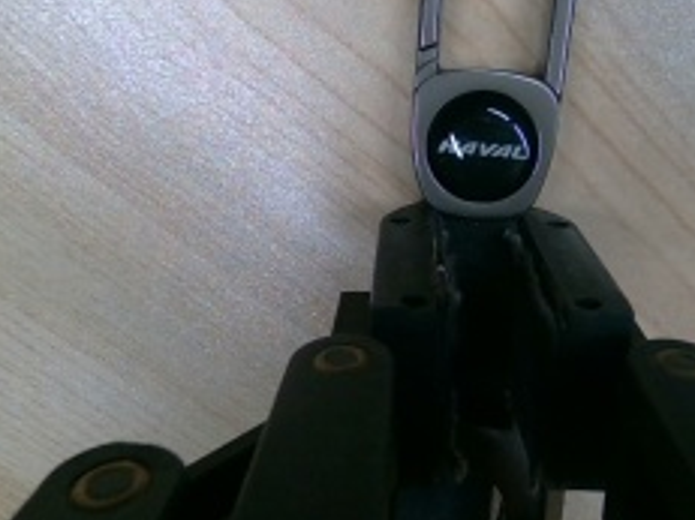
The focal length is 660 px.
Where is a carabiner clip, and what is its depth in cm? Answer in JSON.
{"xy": [485, 109], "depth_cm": 7.9}
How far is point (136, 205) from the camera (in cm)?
10.5
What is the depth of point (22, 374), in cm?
11.6
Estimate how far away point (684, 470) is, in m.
0.057
